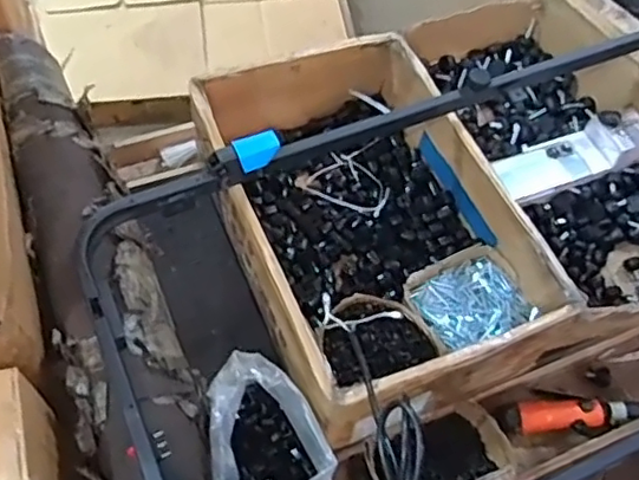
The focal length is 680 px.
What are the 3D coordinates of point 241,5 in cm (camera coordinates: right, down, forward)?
(-24.7, -74.2, 214.8)

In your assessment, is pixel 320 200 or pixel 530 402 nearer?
pixel 530 402

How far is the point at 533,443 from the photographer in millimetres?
944

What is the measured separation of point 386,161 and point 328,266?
0.677ft

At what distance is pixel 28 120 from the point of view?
2.923ft

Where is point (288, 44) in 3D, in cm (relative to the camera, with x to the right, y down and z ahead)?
(-9.2, -58.3, 202.7)

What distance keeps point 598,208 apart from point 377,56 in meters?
0.41

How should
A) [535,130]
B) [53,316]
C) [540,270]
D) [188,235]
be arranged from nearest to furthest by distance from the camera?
[53,316] → [540,270] → [188,235] → [535,130]

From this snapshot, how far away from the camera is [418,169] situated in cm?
106.9

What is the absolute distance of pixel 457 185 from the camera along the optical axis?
1.02m

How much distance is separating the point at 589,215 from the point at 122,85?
53.20 inches

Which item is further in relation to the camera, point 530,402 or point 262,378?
point 530,402

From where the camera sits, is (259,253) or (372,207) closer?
(259,253)

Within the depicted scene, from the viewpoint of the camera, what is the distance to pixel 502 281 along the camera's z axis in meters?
0.93

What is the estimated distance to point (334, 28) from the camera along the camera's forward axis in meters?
2.12

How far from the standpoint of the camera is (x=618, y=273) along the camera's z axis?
1024mm

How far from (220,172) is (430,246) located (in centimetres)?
35.3

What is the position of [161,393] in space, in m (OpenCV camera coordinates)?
(-0.167, 0.161, 0.715)

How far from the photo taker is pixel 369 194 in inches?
41.55

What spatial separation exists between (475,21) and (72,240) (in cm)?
78.5

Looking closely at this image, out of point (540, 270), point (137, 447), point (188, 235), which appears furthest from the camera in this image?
point (188, 235)

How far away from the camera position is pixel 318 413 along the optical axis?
77.9cm

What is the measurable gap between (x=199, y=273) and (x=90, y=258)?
0.906ft
